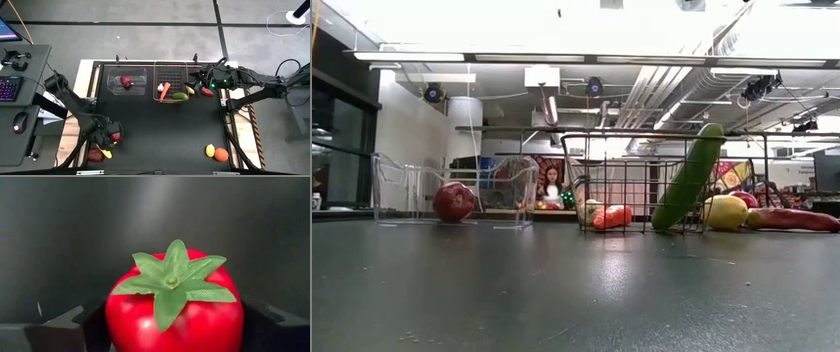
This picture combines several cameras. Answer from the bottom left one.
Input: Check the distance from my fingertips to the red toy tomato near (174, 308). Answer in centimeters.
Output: 4.8 cm.
